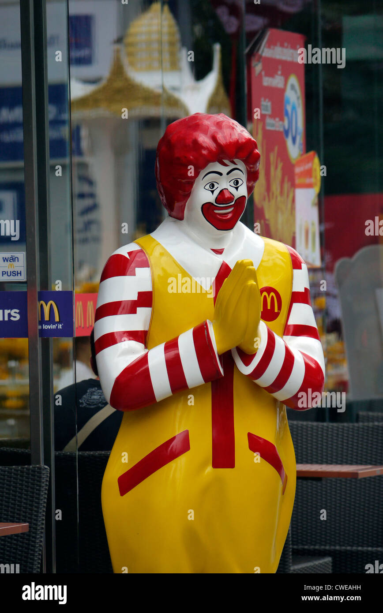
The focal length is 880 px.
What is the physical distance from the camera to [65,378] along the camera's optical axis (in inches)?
178

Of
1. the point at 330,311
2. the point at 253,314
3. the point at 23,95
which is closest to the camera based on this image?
the point at 253,314

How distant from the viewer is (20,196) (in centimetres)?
425

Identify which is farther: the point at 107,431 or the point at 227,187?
the point at 107,431

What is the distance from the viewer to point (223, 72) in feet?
17.6

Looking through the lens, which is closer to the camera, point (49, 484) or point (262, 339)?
point (262, 339)

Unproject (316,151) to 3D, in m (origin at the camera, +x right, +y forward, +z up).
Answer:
(1.07, 7.51, 1.32)

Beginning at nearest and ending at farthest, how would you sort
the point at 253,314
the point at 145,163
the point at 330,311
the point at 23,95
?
the point at 253,314 < the point at 23,95 < the point at 145,163 < the point at 330,311

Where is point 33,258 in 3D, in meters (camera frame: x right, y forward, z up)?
(-0.73, 4.06, 0.22)

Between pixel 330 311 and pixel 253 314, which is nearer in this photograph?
pixel 253 314

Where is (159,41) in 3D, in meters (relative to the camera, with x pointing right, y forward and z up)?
(-0.18, 5.01, 1.51)

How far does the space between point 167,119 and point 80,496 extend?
2.11m

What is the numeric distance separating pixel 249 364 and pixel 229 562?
67cm

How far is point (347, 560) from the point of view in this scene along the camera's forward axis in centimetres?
493

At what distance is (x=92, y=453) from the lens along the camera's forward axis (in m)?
4.49

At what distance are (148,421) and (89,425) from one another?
5.93 ft

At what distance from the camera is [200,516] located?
2900mm

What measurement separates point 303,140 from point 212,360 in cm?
473

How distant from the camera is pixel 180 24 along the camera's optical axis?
5.17 metres

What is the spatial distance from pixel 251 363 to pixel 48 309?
1533 millimetres

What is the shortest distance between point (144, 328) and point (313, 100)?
5.00 meters

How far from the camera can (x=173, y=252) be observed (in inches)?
119

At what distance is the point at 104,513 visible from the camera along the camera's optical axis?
304 centimetres
